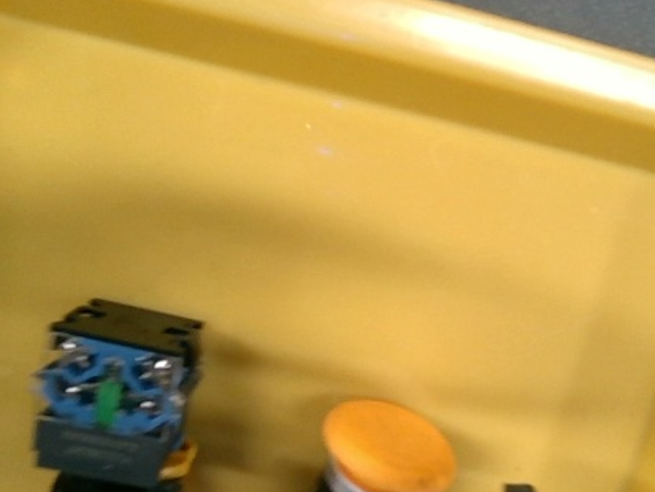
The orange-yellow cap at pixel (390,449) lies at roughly 16.2 cm from the camera.
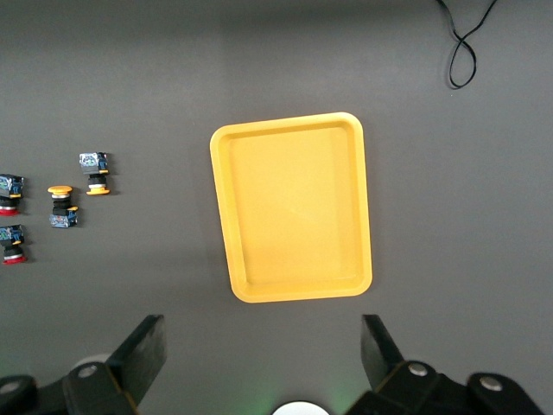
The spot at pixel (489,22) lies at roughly 53.4 cm from the camera.
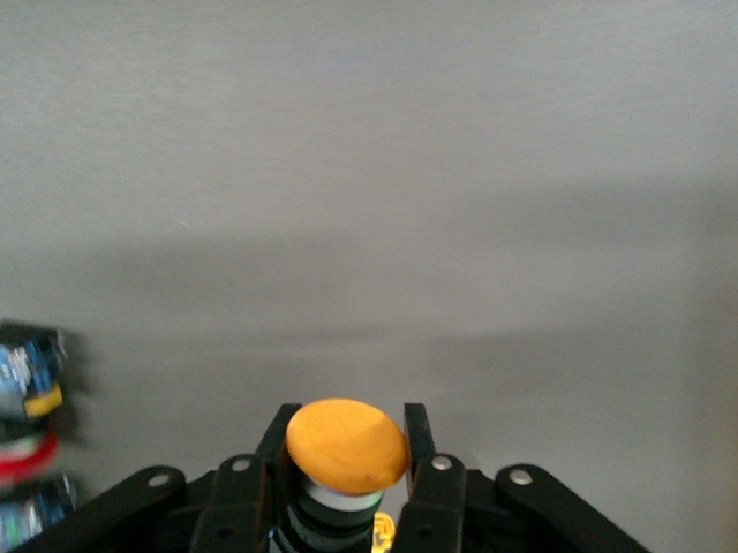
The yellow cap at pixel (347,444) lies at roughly 12.5 cm from the camera.
